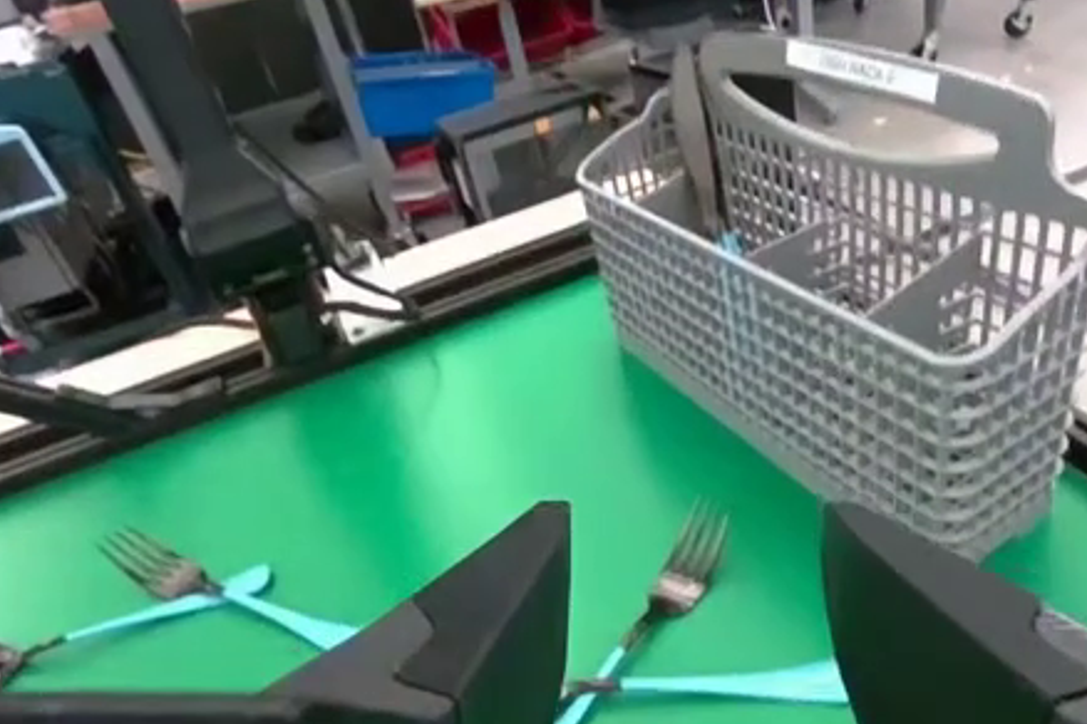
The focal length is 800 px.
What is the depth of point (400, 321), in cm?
63.5
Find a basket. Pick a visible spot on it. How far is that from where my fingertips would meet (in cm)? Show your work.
Where the fingertips would meet: at (696, 523), depth ≈ 10.9 cm
Basket: at (867, 261), depth ≈ 44.2 cm
Forward = object depth - fingertip depth = 44.2 - 10.9 = 33.3 cm
Right of the fingertips ≈ 12.7 cm
Down from the fingertips ≈ -8.8 cm
Total distance = √(forward² + right² + down²) = √(33.3² + 12.7² + (-8.8)²) = 36.7 cm
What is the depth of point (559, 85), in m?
2.296
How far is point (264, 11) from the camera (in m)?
2.772
